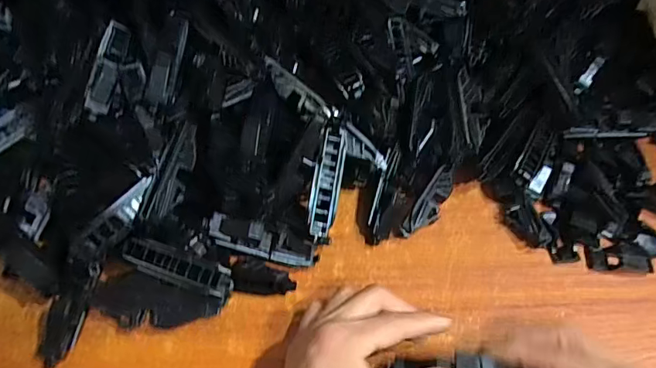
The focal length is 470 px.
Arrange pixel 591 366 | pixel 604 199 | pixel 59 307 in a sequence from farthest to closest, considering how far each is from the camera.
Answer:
pixel 604 199
pixel 59 307
pixel 591 366

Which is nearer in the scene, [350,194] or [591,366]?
[591,366]

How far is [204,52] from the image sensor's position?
337mm

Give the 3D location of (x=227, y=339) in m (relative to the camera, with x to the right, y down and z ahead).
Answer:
(-0.064, 0.098, 0.299)

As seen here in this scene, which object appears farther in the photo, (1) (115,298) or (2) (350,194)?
(2) (350,194)

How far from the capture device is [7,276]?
31.2 cm

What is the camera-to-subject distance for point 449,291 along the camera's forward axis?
32.1cm

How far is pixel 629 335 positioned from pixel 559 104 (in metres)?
0.174

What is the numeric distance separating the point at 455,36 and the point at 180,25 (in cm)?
21.2

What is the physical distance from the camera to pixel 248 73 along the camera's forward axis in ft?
1.091

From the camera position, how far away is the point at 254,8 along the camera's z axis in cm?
35.9

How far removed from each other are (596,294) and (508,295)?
0.201 ft

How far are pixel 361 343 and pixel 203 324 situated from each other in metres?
0.114

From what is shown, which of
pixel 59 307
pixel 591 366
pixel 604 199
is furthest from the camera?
pixel 604 199

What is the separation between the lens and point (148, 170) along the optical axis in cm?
30.9

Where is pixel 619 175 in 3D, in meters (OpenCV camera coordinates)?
(0.225, -0.006, 0.365)

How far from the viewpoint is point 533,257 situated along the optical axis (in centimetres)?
33.9

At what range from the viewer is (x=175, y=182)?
304 mm

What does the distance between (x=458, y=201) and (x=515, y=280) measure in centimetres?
7.1

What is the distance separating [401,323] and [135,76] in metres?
0.248

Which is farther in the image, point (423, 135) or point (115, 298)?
point (423, 135)

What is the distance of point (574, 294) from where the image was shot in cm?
32.3

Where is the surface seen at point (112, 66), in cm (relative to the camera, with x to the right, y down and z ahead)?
(-15.3, -8.4, 33.6)
